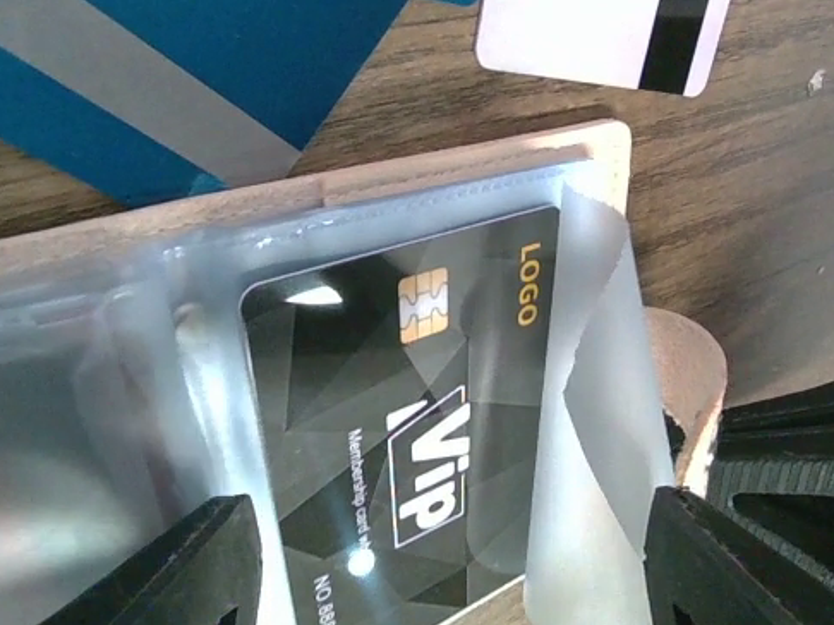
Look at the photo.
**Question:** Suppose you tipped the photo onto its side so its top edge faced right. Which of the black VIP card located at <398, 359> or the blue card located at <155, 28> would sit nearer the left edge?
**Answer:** The black VIP card.

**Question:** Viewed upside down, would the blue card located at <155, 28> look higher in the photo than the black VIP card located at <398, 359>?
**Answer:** No.

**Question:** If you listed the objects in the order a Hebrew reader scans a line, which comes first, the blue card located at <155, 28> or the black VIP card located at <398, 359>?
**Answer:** The black VIP card.

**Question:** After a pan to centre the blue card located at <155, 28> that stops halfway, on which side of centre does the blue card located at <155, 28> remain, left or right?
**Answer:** Left.

